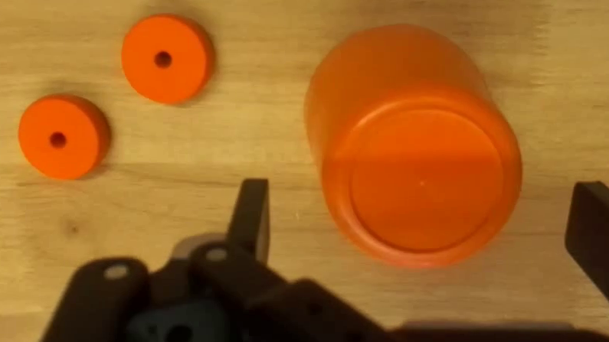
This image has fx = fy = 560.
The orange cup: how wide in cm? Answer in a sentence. A gripper closing on the orange cup needs an opening of about 5.3 cm.
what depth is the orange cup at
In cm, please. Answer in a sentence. The z-distance from the camera to the orange cup is 15.5 cm.
